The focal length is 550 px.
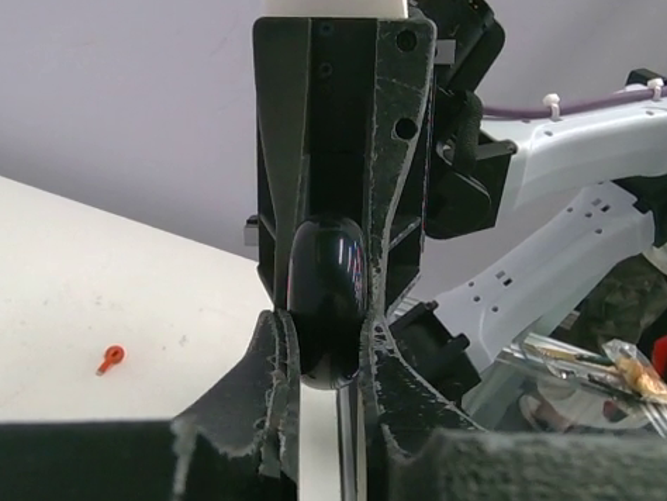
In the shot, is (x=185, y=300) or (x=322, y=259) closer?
(x=322, y=259)

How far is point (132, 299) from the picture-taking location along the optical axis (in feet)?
1.90

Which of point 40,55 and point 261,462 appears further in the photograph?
point 40,55

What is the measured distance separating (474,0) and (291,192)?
16.3 cm

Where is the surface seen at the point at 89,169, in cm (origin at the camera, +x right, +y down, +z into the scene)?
(-31.9, -10.5, 71.9)

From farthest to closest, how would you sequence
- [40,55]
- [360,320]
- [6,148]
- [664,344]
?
[664,344] > [6,148] > [40,55] > [360,320]

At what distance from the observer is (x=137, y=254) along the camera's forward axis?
650 millimetres

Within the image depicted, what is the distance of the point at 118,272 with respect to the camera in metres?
0.61

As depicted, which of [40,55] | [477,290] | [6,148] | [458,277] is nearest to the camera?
[477,290]

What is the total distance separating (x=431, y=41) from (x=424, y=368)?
31.0 cm

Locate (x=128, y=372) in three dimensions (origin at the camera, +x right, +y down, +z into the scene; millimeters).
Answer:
(-185, 110, 494)

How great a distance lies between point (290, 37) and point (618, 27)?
623mm

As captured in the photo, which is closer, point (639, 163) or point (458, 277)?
point (639, 163)

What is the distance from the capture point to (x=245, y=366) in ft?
0.34

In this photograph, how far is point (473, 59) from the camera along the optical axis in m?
0.30

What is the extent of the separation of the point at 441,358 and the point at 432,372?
0.01 metres

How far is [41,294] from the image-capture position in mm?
531

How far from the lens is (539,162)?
1.183ft

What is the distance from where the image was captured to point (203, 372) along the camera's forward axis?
53.0 centimetres

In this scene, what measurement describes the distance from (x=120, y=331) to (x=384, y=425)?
1.665ft

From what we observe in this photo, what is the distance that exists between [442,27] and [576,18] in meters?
0.48

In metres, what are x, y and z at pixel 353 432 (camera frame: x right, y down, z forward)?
(0.020, 0.181, 0.544)

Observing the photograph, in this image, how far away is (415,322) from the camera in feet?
1.58
